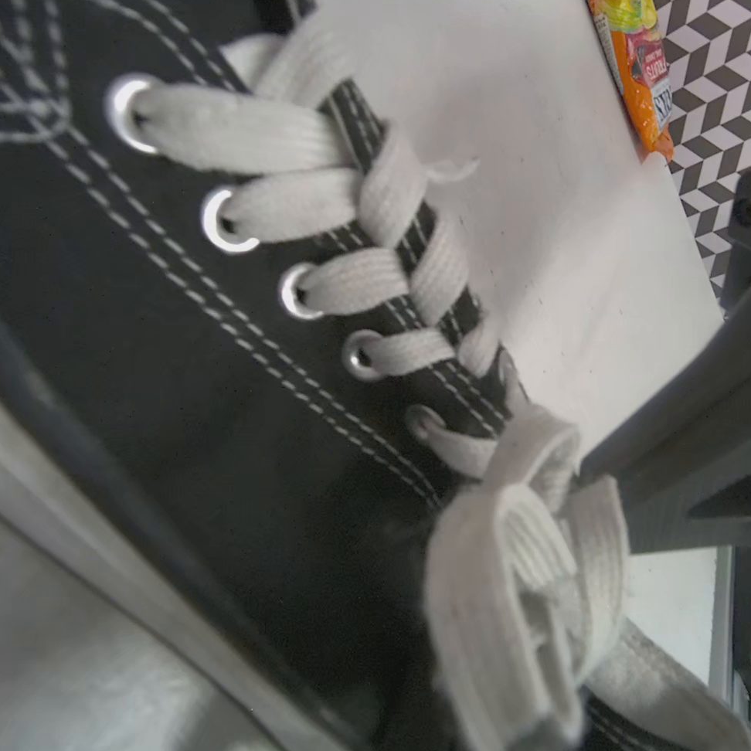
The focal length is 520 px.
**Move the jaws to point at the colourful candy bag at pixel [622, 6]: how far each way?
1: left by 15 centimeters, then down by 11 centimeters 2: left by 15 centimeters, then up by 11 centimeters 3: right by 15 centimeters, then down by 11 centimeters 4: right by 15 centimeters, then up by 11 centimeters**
4: right by 15 centimeters, then up by 11 centimeters

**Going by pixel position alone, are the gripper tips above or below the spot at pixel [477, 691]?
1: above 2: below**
1: above

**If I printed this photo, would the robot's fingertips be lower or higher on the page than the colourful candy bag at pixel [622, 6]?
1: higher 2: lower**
2: lower

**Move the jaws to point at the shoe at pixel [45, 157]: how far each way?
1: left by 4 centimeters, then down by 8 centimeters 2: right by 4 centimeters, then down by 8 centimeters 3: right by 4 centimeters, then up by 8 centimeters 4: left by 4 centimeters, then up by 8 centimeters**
4: left by 4 centimeters, then up by 8 centimeters

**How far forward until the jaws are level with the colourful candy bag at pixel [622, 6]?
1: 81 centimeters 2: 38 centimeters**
2: 38 centimeters

